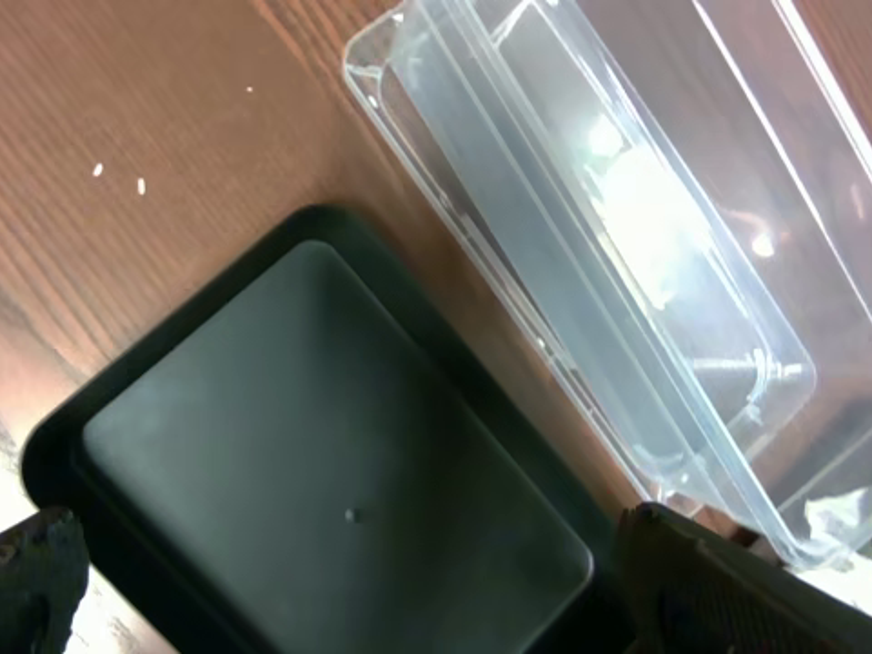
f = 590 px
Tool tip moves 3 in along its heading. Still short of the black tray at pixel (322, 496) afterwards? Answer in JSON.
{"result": true}
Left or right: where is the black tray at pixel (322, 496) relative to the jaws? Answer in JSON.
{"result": "left"}
